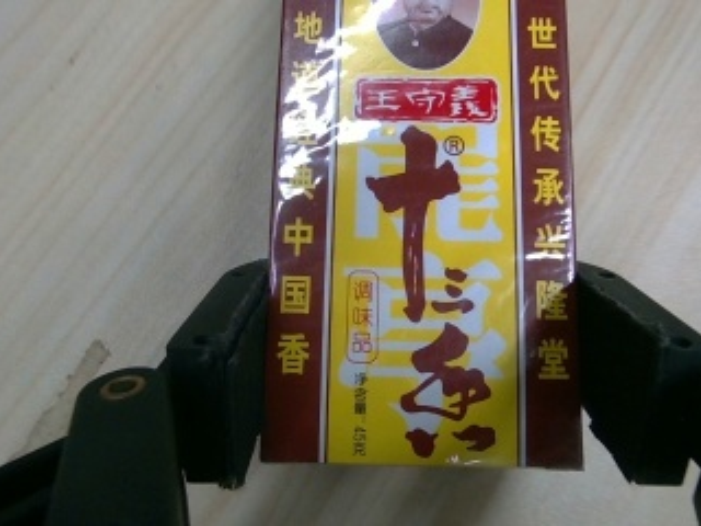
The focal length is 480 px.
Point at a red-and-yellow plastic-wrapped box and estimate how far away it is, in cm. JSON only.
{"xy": [421, 364], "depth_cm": 7.8}
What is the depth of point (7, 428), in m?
0.121
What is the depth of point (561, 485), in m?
0.113
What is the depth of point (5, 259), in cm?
12.6
